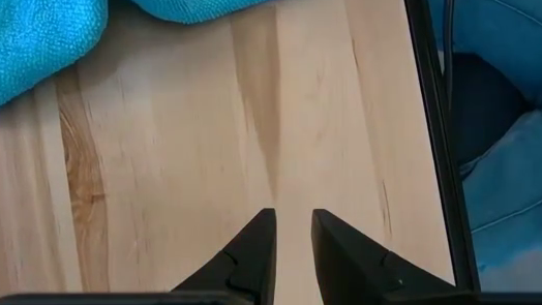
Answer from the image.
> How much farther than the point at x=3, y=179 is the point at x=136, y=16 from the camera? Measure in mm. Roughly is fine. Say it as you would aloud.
Thirty millimetres.
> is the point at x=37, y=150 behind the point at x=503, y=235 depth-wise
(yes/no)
No.
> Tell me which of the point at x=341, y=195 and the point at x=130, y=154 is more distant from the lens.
The point at x=341, y=195.
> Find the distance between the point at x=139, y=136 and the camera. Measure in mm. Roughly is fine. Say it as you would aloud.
One hundred seventy-seven millimetres.
